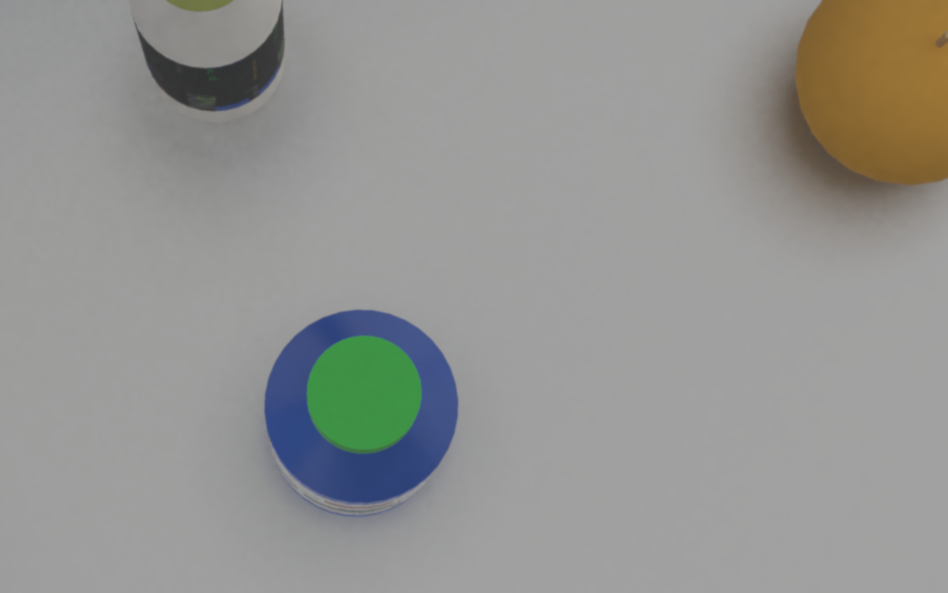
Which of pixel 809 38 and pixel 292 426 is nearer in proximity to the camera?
pixel 292 426

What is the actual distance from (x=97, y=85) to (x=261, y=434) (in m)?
0.122

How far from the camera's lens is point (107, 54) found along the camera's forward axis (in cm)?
69.2

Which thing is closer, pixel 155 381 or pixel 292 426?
pixel 292 426

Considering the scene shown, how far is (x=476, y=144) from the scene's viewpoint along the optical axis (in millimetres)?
696

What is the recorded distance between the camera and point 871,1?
2.140ft

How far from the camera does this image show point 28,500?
0.669m

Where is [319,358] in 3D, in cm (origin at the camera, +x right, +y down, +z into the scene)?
(-4.0, 1.6, 57.3)

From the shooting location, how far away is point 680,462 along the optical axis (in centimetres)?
68.6

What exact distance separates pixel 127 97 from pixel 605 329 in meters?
0.168

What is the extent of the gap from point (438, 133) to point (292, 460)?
143 mm

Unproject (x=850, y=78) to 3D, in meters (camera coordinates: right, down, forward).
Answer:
(0.112, -0.065, 0.651)

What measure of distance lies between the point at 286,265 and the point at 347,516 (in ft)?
0.265

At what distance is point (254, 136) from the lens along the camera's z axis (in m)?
0.691

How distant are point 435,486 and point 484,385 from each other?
1.39 inches

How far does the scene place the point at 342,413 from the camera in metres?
0.571

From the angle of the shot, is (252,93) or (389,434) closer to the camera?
(389,434)

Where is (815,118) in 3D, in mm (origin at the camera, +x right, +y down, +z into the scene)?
(104, -54, 668)

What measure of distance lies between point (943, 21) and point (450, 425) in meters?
0.191

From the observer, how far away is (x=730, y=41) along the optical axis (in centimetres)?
70.8

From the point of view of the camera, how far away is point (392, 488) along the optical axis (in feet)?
1.965
